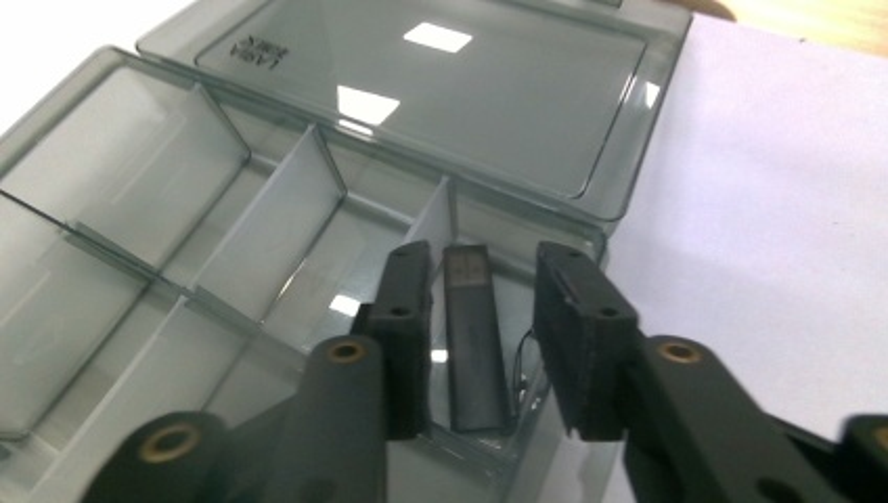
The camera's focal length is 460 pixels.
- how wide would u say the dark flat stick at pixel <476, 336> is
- 16mm
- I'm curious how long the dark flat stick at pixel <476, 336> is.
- 60mm
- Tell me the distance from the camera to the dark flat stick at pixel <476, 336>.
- 143mm
